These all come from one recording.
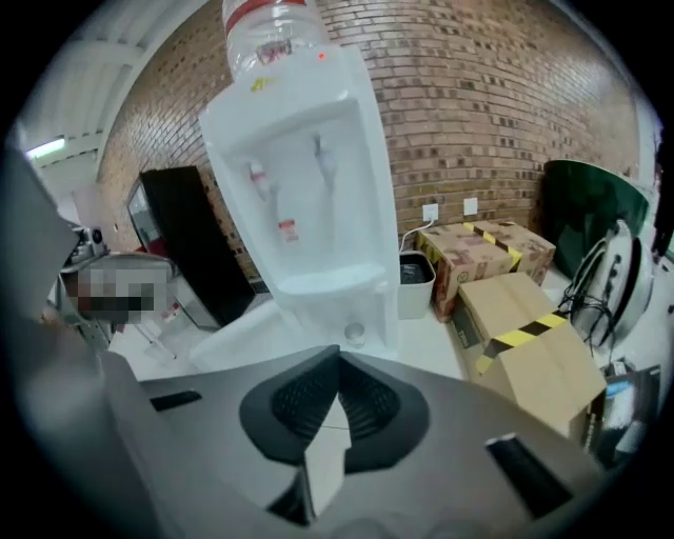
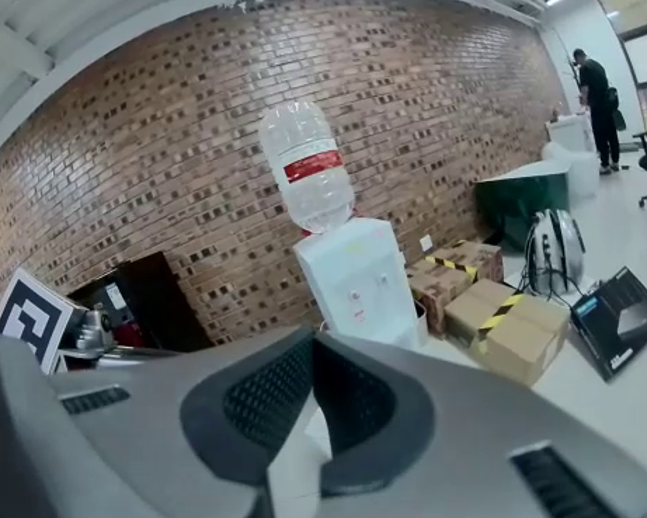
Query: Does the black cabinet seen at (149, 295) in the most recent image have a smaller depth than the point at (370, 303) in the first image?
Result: no
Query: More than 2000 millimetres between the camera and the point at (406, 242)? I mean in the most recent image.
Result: no
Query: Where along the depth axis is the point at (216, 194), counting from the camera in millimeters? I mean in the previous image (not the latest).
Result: 808
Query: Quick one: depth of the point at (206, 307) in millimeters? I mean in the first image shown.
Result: 777
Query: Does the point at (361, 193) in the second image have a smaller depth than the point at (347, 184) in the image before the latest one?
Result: no
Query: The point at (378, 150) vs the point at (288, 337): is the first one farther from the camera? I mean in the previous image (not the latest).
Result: no
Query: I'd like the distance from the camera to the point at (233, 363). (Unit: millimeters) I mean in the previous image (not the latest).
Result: 347
